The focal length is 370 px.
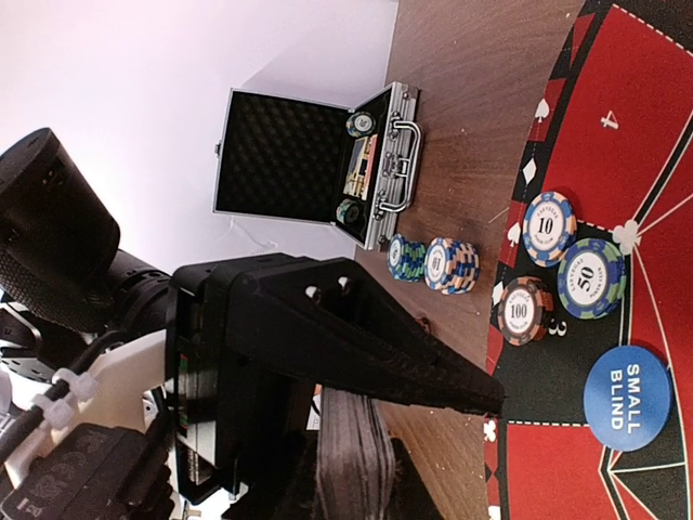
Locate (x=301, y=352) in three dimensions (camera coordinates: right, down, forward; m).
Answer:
(-0.013, 0.024, 0.091)

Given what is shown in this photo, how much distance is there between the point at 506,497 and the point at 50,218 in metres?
0.278

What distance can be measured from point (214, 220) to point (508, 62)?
510mm

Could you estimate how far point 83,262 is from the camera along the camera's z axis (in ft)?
0.394

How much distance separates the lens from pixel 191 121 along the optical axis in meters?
0.547

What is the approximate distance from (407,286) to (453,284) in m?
0.121

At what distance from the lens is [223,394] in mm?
99

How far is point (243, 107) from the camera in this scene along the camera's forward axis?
0.542 metres

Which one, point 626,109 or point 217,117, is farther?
point 217,117

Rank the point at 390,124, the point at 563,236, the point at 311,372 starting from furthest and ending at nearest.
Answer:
the point at 390,124 > the point at 563,236 > the point at 311,372

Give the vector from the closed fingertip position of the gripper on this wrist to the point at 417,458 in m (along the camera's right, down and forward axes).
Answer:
(0.060, 0.135, 0.214)

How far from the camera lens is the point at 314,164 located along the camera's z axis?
0.598 meters

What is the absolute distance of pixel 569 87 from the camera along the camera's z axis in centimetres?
17.8

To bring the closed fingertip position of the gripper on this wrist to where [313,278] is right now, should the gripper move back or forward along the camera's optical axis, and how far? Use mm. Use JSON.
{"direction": "forward", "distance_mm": 23}

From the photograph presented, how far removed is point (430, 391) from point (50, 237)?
0.139 metres

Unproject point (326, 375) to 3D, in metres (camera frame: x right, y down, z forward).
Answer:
(-0.007, 0.031, 0.092)

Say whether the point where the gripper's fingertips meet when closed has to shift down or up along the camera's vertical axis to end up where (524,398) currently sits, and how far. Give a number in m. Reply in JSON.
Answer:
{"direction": "down", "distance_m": 0.030}

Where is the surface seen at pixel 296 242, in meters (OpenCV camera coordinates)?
(-0.098, -0.026, 0.642)

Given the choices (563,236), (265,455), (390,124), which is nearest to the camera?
(265,455)

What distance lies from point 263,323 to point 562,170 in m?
0.185

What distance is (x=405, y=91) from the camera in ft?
1.328

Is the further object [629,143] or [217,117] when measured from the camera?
[217,117]

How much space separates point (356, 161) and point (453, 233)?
28.4 cm

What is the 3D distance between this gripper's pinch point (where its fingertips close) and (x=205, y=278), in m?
0.065

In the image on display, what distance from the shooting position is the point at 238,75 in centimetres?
54.8

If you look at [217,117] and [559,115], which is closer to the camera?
[559,115]

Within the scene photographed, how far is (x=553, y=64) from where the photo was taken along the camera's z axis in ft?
0.629
